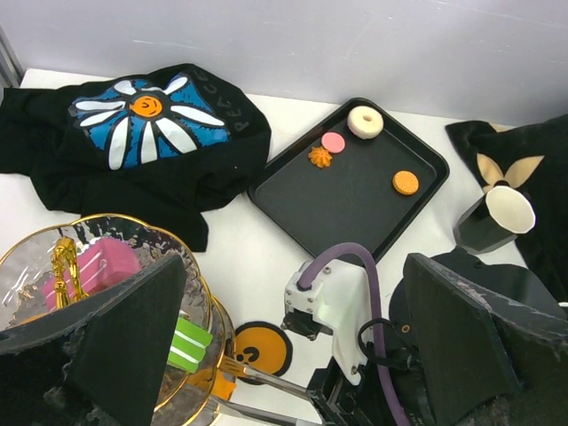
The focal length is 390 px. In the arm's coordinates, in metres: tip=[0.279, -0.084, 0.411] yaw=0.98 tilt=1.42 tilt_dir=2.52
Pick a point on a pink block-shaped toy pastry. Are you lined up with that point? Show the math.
Pink block-shaped toy pastry: pixel (108, 261)
Where the gripper would land if lowered straight down: (232, 382)
Offset right in the image ≈ -0.104 m
Offset up in the image ≈ 0.049 m
Image right, in the arm's axes = (cos(yaw), sin(yaw)) = (cos(0.98), sin(0.98)) = (0.557, 0.830)
Image up, in the arm's axes = (-sin(yaw), cos(yaw)) = (-0.830, 0.557)
Move = offset right × image right + offset up × image up = -0.104 × (0.557, 0.830) + 0.049 × (-0.830, 0.557) = (-0.099, -0.059) m
Target = tip + move = (0.279, -0.084) + (-0.099, -0.059) = (0.180, -0.143) m
Length of the move = √((-0.099)² + (-0.059)²) = 0.115 m
Lined up (within 0.02 m)? 0.115 ≥ 0.02, so no
